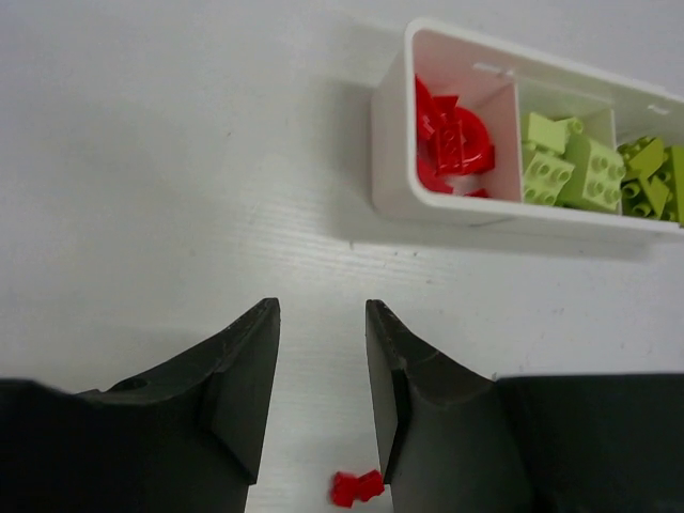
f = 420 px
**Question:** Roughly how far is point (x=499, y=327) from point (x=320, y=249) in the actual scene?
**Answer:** Around 13.6 centimeters.

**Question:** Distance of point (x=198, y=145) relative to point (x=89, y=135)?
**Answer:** Around 5.1 centimeters.

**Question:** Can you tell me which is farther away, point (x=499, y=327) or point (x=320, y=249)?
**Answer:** Point (x=499, y=327).

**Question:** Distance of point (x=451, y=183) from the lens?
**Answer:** Around 27.4 centimeters.

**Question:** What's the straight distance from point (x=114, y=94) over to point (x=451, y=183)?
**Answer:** Around 20.0 centimeters.

